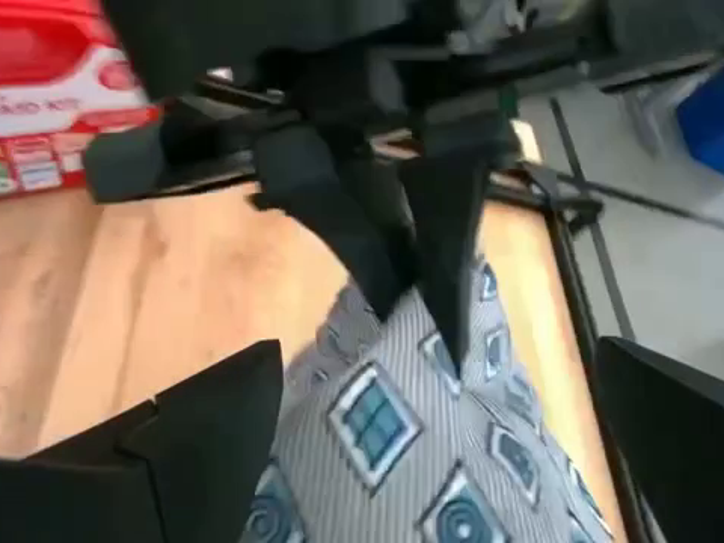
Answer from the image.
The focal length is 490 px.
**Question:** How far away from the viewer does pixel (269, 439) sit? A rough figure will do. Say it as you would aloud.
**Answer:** Ten centimetres.

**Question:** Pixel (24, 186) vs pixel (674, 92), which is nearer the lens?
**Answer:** Pixel (24, 186).

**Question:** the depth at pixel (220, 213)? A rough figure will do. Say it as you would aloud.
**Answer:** Fifty centimetres.

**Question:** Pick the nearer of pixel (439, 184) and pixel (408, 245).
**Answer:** Pixel (439, 184).

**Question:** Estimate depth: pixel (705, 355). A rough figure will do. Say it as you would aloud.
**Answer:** Two hundred five centimetres.

